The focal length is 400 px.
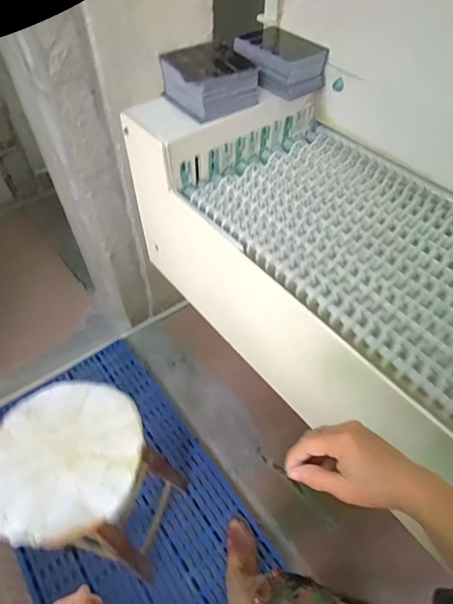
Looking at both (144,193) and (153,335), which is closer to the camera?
(144,193)

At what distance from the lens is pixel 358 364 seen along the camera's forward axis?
0.567 m

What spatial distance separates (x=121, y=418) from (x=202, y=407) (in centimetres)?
66.8

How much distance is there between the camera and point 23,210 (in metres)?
2.219

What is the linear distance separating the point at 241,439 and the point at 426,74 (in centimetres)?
118.4

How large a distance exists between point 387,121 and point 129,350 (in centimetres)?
124.5

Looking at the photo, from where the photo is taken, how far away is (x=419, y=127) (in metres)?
0.763

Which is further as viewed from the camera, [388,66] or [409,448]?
[388,66]

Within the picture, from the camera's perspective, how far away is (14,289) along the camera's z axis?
2.147m

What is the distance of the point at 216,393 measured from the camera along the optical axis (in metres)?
1.460

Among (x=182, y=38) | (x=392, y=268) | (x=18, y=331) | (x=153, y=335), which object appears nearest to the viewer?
(x=392, y=268)

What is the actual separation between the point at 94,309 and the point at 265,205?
3.747 ft

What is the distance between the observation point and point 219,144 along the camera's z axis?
805mm

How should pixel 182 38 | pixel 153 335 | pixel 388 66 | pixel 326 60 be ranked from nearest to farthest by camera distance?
1. pixel 388 66
2. pixel 326 60
3. pixel 182 38
4. pixel 153 335

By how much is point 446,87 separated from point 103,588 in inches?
55.90

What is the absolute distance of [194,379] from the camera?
61.16 inches

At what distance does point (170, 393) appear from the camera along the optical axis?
5.102 ft

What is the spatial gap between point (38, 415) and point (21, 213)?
177.4 centimetres

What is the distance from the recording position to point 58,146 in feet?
3.630

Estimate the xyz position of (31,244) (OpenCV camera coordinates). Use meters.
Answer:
(-1.098, -0.324, 2.247)

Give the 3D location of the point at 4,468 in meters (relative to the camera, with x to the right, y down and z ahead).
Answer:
(-0.408, 0.306, 0.736)

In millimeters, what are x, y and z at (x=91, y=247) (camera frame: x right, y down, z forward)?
(-493, -199, 1458)

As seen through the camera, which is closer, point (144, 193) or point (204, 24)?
point (144, 193)
